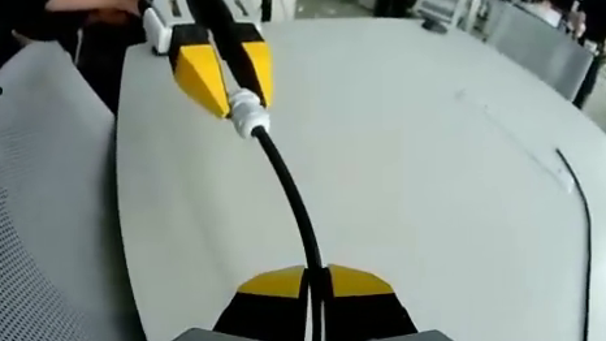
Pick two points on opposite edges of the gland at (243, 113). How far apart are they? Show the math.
True span ≈ 2.0 cm
Edge pixels: (230, 119), (263, 106)
Apparent span = √((263 - 230)² + (119 - 106)²) = 35 px
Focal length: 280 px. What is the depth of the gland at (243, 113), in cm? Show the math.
Depth = focal length · true span / apparent span = 280 · 2.0 / 35 = 16.0 cm
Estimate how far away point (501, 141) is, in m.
0.387
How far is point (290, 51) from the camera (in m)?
0.545
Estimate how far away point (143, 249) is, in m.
0.201
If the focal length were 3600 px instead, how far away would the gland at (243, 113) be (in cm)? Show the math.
Depth = focal length · true span / apparent span = 3600 · 2.0 / 35 = 205.7 cm
